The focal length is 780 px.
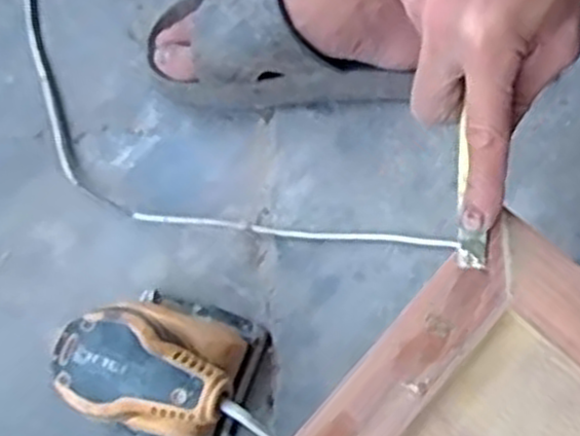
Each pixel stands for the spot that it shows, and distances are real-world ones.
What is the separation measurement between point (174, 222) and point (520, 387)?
1.291ft

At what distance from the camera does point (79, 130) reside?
0.751 m

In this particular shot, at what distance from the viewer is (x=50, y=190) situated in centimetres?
74.4

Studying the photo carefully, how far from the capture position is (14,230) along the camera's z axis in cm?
73.8

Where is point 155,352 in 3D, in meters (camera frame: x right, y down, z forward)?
(-0.080, 0.088, 0.547)

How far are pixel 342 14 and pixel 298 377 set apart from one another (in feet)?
0.909

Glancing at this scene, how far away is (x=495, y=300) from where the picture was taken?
370 mm

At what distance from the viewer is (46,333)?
70.9cm

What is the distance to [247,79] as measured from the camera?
2.174 ft

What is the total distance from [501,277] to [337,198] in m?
0.301

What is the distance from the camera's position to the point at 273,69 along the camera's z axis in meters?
0.649

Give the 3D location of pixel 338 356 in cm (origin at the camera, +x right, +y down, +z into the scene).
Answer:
(4.1, 10.9, 62.4)

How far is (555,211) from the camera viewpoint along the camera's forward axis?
0.601 metres

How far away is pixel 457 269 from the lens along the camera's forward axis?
37.9 centimetres

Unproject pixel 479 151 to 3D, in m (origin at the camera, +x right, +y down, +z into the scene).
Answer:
(0.088, -0.031, 0.356)

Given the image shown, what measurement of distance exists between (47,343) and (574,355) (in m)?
0.477

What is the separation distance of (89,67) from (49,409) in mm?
290
